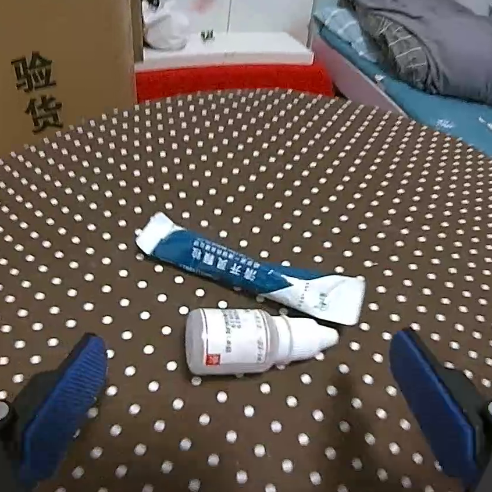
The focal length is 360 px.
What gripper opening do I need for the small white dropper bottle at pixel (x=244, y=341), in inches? It measures about 0.9 in.
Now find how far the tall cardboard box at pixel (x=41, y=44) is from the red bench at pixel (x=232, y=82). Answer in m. Looks like 0.715 m.
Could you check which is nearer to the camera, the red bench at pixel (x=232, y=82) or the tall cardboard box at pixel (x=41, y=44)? That would be the tall cardboard box.
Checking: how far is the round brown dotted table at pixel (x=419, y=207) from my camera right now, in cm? The camera is 20.8 cm from the round brown dotted table at pixel (x=419, y=207).
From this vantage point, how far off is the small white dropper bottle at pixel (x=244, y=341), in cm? Somewhere near 11.9 cm.
